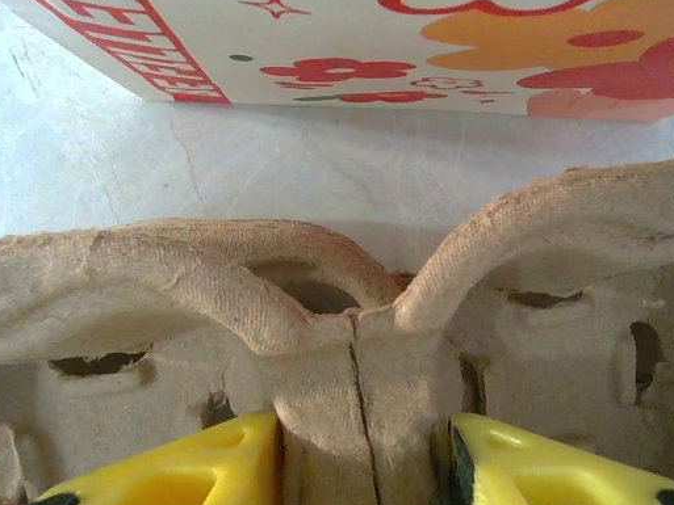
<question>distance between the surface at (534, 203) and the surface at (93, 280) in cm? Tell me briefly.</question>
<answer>Estimated: 6.7 centimeters.</answer>
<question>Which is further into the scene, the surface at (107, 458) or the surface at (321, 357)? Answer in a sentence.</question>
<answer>That's the surface at (107, 458).</answer>
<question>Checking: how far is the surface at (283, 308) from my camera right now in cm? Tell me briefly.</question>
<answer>Maybe 7.7 centimeters.</answer>
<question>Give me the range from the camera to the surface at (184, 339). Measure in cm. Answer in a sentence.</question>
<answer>It's roughly 11.2 centimeters from the lens.</answer>
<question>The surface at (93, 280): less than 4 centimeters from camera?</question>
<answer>No</answer>
